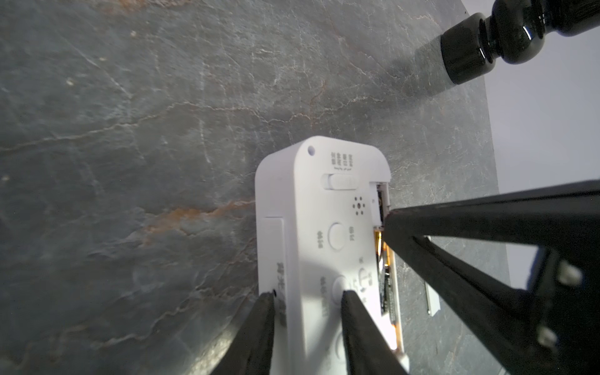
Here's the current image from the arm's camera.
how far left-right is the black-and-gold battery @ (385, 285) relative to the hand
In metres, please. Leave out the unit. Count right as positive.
+0.05
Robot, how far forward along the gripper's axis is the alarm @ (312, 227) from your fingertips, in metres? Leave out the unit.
0.01
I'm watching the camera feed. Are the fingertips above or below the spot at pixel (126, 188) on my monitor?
below
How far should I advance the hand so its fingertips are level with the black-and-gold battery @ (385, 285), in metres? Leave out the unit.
0.02
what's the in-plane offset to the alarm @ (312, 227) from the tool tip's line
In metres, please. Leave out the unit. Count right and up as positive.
[+0.00, +0.03]
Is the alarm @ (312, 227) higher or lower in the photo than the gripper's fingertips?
higher
